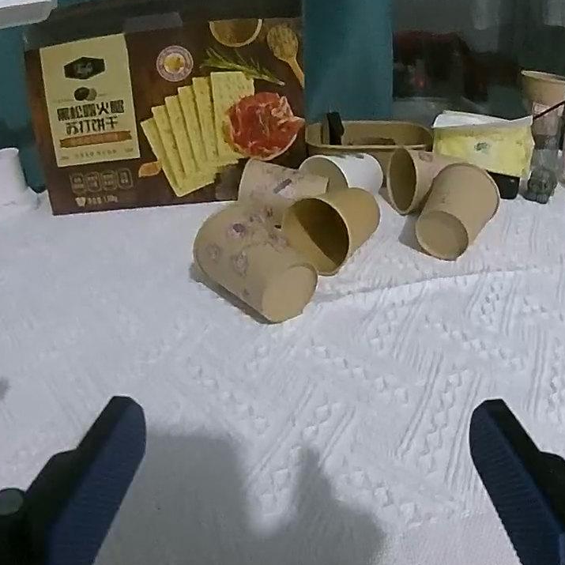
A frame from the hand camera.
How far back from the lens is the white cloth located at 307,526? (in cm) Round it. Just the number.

22

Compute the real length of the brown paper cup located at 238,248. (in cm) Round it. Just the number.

10

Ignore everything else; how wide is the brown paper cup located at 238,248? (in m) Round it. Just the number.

0.06

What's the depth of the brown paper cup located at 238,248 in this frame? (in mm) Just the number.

360

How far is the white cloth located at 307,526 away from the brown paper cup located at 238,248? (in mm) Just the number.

207

